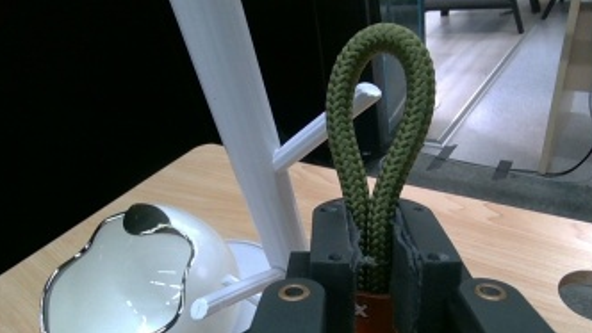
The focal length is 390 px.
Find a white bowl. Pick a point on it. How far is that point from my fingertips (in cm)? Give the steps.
Where the fingertips would meet: pixel (368, 234), depth ~ 11.2 cm
White bowl: pixel (154, 260), depth ~ 30.8 cm
Forward = object depth - fingertip depth = 30.8 - 11.2 = 19.6 cm
Right of the fingertips ~ -15.5 cm
Down from the fingertips ~ 3.3 cm
Distance = sqrt(forward**2 + right**2 + down**2) = sqrt(19.6**2 + (-15.5)**2 + 3.3**2) = 25.2 cm
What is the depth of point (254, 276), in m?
0.154
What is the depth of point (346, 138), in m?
0.092
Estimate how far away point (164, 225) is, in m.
0.250
